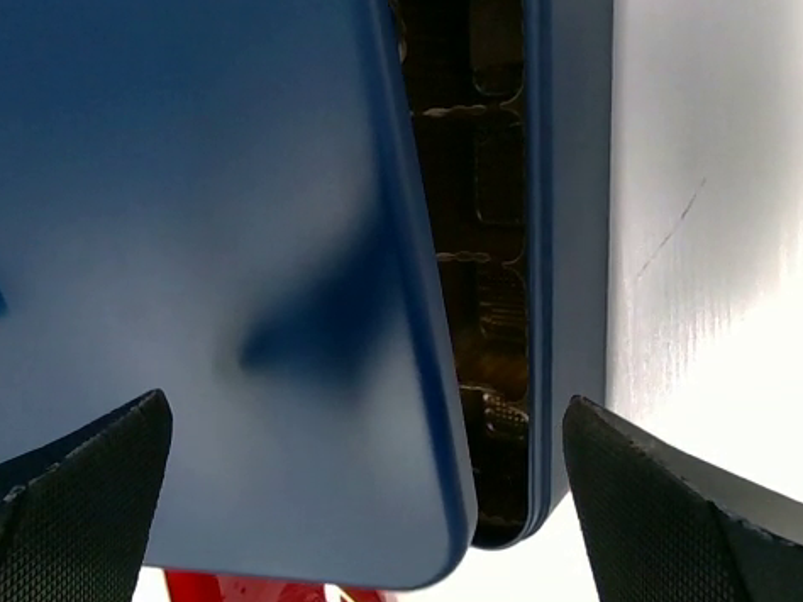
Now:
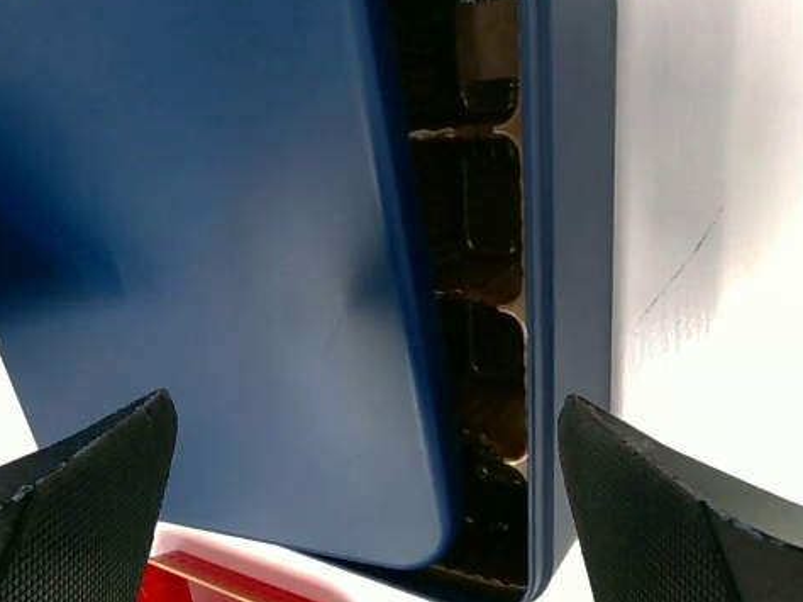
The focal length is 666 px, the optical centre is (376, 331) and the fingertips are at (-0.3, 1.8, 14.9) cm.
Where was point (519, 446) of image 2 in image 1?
[520, 392]
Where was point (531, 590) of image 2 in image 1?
[528, 526]
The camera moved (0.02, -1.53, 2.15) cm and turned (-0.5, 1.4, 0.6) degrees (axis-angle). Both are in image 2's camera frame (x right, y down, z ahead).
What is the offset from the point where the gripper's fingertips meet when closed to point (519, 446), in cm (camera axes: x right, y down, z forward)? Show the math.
In image 1: (520, 392)
Lens distortion: small
With the camera's turn undone = (520, 392) rotated by (0.5, -1.4, -0.6) degrees = (504, 384)
Shift in y = 384 - 446 = -62 px
Pixels from centre = 384 - 331 = 53 px
Depth = (focal length * move down - pixels from centre * move ahead) / shift = (666 * (-1.53) - 53 * 2.15) / (-62) = (-1018.98 - 113.95) / (-62) = -1132.93 / (-62) = 18.3 cm
Right of the camera = (x - centre x) * depth / focal length = (519 - 376) * 18.3 / 666 = 3.9 cm
Down from the camera = (y - centre y) * depth / focal length = (446 - 331) * 18.3 / 666 = 3.2 cm
Offset = (right, down, depth) - fingertips = (3.9, 3.2, 18.3) - (-0.3, 1.8, 14.9) = (4.2, 1.4, 3.4) cm
Would the fingertips close on that exact spot? no
